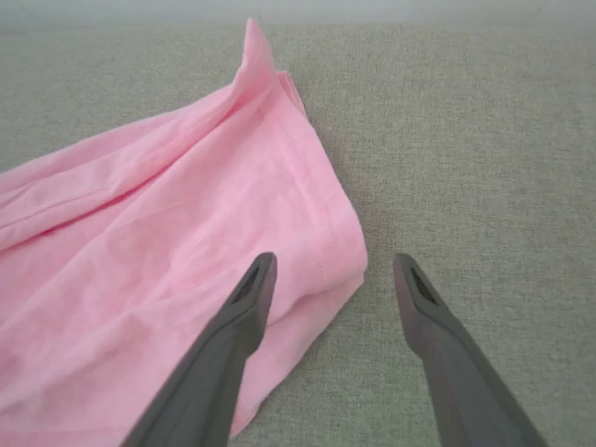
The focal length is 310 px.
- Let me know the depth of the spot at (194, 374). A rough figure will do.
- about 7 cm
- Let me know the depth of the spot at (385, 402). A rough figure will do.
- about 12 cm
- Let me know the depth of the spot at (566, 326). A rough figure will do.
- about 12 cm
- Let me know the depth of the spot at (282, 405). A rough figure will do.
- about 13 cm
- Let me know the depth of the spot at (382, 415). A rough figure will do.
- about 12 cm
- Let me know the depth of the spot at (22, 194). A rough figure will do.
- about 18 cm
